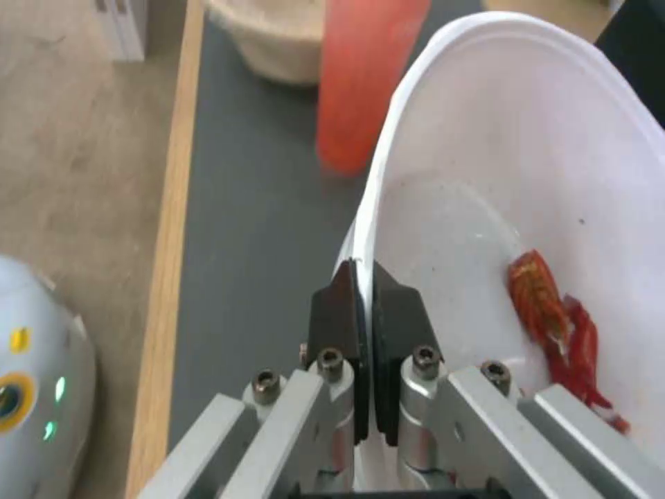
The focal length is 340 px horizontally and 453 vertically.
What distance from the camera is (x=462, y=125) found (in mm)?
196

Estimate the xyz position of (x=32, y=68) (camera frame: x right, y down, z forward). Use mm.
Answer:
(-1158, -525, 1283)

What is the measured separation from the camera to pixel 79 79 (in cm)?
129.6

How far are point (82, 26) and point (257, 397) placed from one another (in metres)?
1.814

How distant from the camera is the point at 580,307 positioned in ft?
0.710

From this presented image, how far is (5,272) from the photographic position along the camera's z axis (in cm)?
77.3

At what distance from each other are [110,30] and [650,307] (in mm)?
1637

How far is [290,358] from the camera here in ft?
0.847

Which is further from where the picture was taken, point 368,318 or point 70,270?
point 70,270

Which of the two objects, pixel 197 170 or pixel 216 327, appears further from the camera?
pixel 197 170

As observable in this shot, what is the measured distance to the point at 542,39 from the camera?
175mm

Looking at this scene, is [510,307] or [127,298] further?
[127,298]

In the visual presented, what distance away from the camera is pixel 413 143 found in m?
0.188

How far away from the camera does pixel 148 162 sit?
1220 mm

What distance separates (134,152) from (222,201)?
114.9cm

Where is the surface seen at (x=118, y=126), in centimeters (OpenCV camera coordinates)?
(-80.9, -34.9, 125.3)

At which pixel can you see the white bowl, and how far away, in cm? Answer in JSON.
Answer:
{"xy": [540, 152], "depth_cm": 21.2}

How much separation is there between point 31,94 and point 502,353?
1680mm
